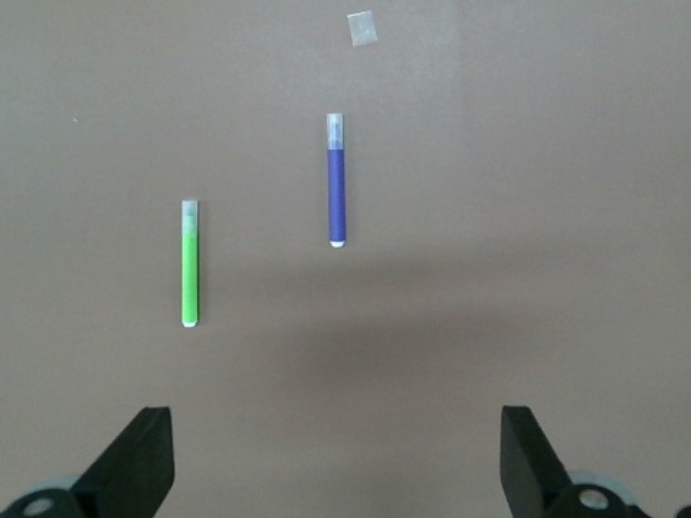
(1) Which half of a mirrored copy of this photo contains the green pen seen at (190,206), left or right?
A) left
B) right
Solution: B) right
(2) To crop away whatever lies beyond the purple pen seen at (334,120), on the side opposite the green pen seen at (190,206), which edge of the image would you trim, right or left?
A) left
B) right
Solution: B) right
